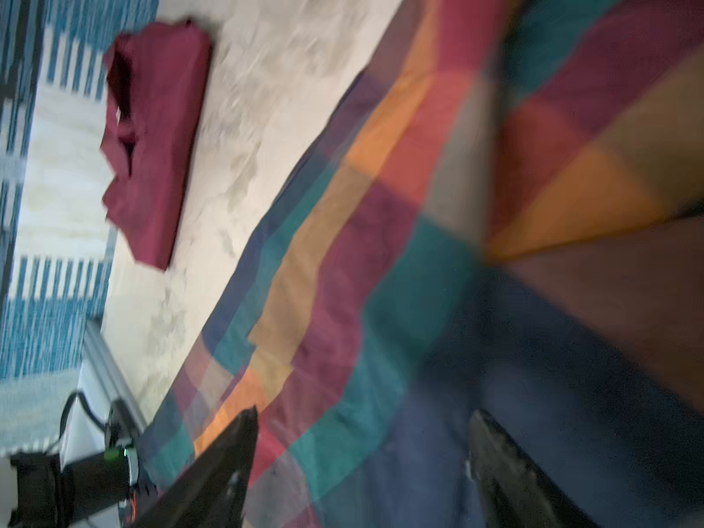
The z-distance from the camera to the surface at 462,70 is 126 millimeters.
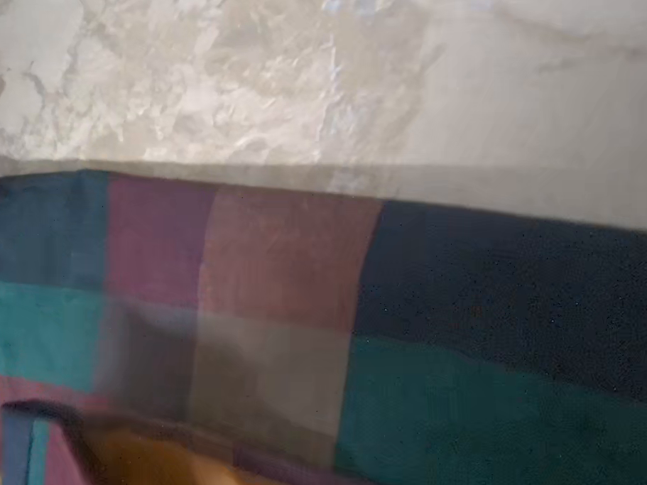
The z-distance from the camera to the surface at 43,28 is 195 millimeters.
